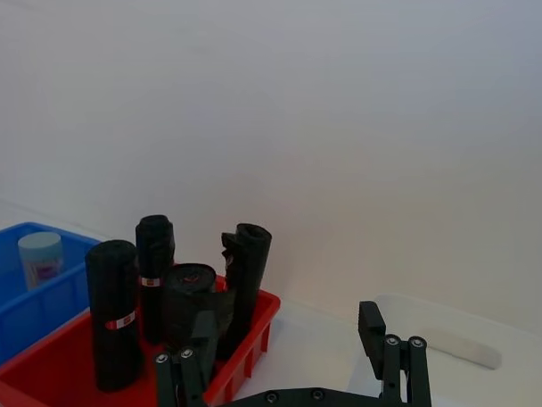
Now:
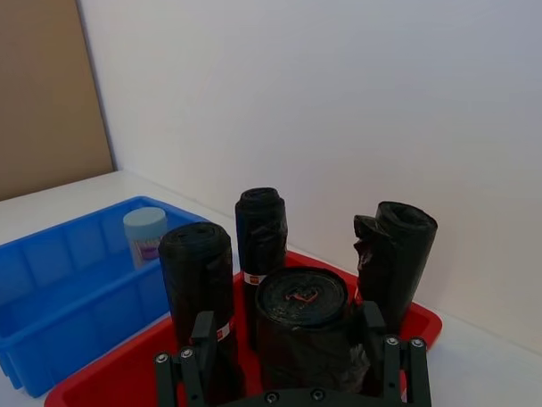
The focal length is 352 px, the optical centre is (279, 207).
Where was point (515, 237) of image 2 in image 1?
[325, 244]
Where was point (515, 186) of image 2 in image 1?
[323, 212]
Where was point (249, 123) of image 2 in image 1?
[136, 159]
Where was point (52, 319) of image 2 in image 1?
out of view
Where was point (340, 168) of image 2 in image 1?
[213, 198]
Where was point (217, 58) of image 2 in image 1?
[108, 103]
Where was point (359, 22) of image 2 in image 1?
[225, 97]
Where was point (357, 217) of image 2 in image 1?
[223, 234]
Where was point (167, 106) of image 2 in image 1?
[51, 136]
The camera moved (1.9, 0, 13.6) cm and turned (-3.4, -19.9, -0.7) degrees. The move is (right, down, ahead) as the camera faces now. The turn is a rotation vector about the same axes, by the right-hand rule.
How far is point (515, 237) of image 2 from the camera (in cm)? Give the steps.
Match in image 1: (325, 244)
Lens distortion: small
With the camera's turn undone = (325, 244) rotated by (3.4, 19.9, 0.7) degrees = (460, 227)
Shift in x = 460 - 515 = -55 px
Pixels from centre = 460 - 279 = 181 px
Depth = (focal length · move right - pixels from centre · move ahead) / shift = (352 · 1.9 - 181 · 13.6) / (-55) = (668.8 - 2461.6) / (-55) = -1792.8 / (-55) = 32.6 cm
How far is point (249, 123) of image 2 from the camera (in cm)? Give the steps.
Match in image 1: (136, 159)
Lens distortion: small
With the camera's turn undone = (136, 159) rotated by (3.4, 19.9, 0.7) degrees = (265, 141)
Shift in y = 141 - 123 = 18 px
Pixels from centre = 141 - 207 = -66 px
Depth = (focal length · move down - pixels from centre · move ahead) / shift = (352 · 0 - (-66) · 13.6) / 18 = (0 - (-897.6)) / 18 = 897.6 / 18 = 49.9 cm
